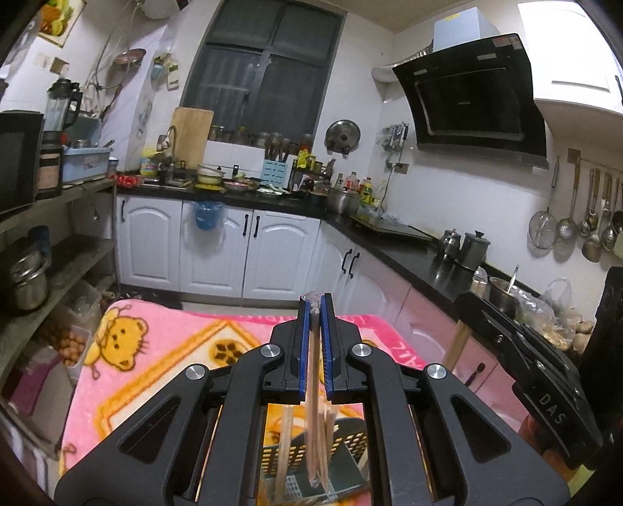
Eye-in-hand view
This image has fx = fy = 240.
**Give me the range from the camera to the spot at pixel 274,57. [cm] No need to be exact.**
155

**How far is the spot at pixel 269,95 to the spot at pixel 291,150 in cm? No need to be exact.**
53

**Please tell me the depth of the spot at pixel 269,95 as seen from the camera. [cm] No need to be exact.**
167

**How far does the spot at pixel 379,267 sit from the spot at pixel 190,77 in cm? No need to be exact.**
193

